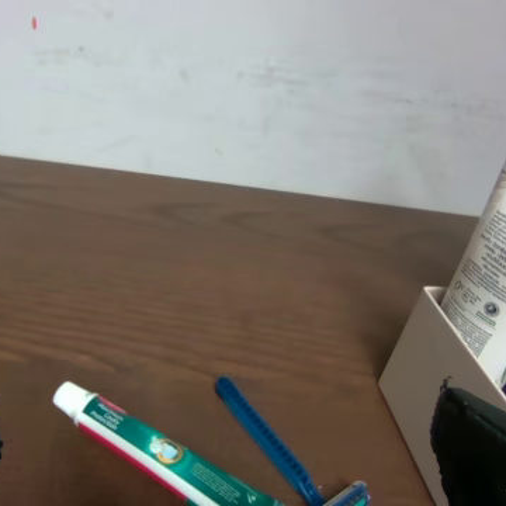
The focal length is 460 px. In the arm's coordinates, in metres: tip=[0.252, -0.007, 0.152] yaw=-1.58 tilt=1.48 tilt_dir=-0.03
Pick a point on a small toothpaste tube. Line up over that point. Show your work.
Small toothpaste tube: at (205, 485)
Going straight down, the gripper lands: below the picture
Error right in the picture ≈ 0.025 m
Error up in the picture ≈ 0.079 m
Picture right, in the arm's axes = (cos(yaw), sin(yaw)) = (cos(-1.58), sin(-1.58)) = (-0.009, -1.000)
Picture up, in the arm's axes = (-sin(yaw), cos(yaw)) = (1.000, -0.009)
Move = error right × picture right + error up × picture up = 0.025 × (-0.009, -1.000) + 0.079 × (1.000, -0.009) = (0.079, -0.026) m
New position = tip + move = (0.252, -0.007) + (0.079, -0.026) = (0.331, -0.033) m
Distance to move = √(0.079² + (-0.026)²) = 0.083 m
Lined up already (within 0.02 m)? 0.083 ≥ 0.02, so no
